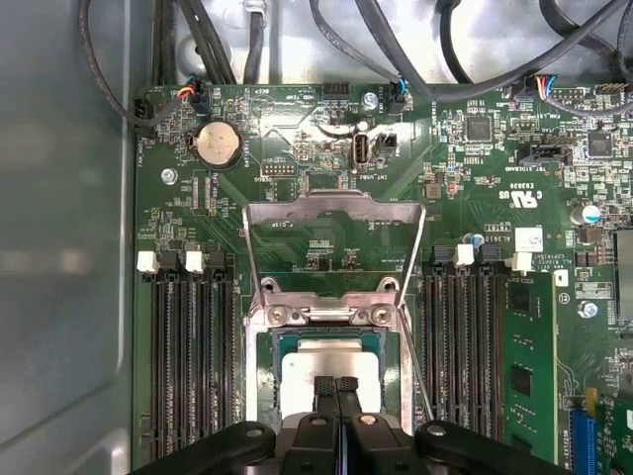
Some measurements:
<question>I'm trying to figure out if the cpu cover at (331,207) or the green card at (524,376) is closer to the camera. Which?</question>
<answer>the cpu cover</answer>
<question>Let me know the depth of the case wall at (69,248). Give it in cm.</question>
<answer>around 13.9 cm</answer>
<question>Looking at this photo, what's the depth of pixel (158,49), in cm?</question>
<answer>around 19.9 cm</answer>
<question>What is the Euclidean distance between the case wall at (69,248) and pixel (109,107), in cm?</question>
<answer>around 6.6 cm</answer>
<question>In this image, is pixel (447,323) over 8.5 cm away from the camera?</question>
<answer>yes</answer>
